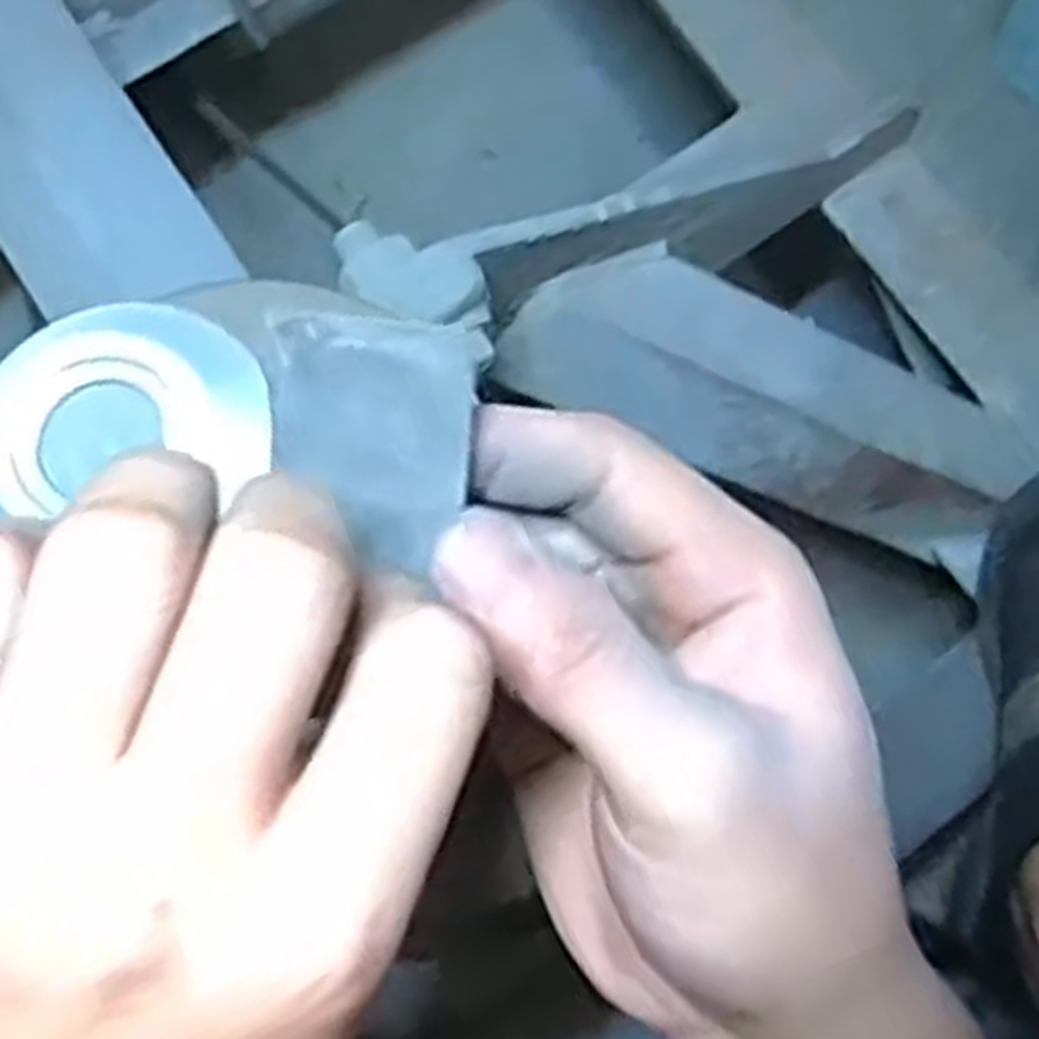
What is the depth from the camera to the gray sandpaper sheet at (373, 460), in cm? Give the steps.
Opposite edges: (373, 314), (373, 571)
Physical size across the line of sight ≈ 4.3 cm
Apparent size = 571 - 314 = 257 px
Focal length ≈ 1370 px
Distance from the camera = focal length · physical size / apparent size = 1370 · 4.3 / 257 = 22.9 cm
